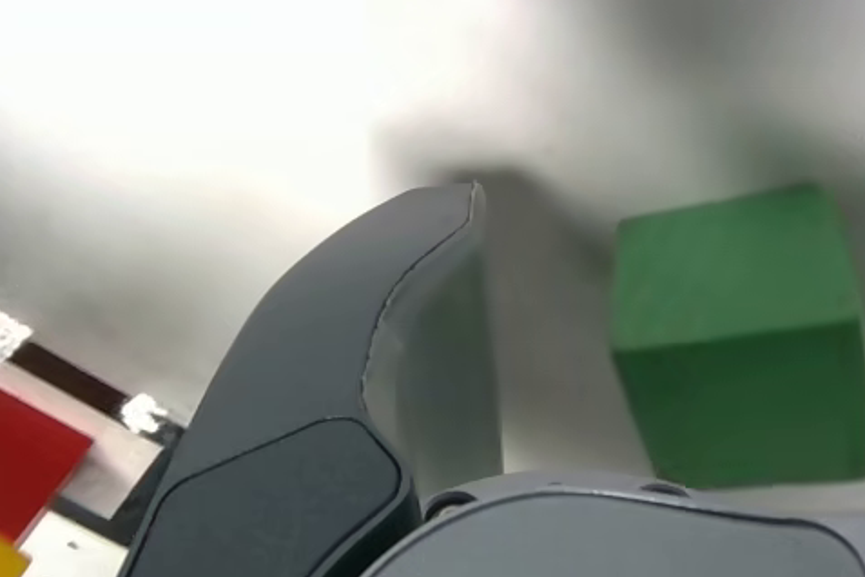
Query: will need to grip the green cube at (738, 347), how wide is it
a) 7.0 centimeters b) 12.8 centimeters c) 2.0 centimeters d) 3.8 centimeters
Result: d
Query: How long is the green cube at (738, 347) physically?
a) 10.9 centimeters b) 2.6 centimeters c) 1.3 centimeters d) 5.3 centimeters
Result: d
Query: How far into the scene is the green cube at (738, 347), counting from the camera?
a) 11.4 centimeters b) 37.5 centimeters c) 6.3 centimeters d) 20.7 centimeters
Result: a
